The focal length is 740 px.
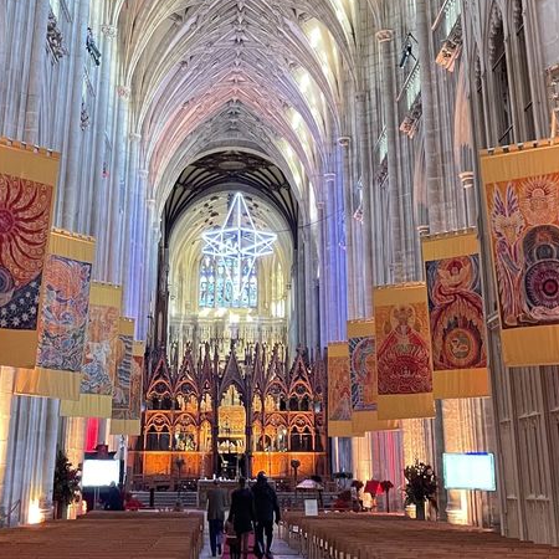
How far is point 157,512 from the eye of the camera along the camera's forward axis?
813 inches

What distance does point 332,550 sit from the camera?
38.2ft

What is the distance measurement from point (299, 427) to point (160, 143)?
18.3m

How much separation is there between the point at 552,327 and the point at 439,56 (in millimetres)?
9972

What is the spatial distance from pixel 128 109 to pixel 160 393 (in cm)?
1261

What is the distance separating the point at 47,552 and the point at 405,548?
397cm

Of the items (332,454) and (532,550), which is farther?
(332,454)

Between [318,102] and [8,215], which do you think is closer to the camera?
[8,215]

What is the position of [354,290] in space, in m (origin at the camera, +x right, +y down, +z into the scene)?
(3.11, 0.44, 31.00)

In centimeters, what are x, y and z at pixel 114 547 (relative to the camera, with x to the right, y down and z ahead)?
(-191, 310, 852)

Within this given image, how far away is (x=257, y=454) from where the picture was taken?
3198cm

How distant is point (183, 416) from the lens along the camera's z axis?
32.5m

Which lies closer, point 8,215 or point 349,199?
point 8,215

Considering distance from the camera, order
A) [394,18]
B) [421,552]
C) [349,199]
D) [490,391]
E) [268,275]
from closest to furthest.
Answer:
[421,552]
[490,391]
[394,18]
[349,199]
[268,275]

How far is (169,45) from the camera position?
3443 centimetres

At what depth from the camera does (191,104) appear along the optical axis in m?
42.0

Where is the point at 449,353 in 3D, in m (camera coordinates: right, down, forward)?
(3.04, 1.33, 13.47)

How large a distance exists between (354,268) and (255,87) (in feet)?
51.2

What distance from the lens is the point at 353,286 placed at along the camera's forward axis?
31.1 meters

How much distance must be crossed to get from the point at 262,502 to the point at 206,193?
43223mm

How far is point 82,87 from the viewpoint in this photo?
19493 millimetres

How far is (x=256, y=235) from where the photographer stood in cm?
4689

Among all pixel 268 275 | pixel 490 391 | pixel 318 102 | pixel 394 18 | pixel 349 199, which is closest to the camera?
pixel 490 391
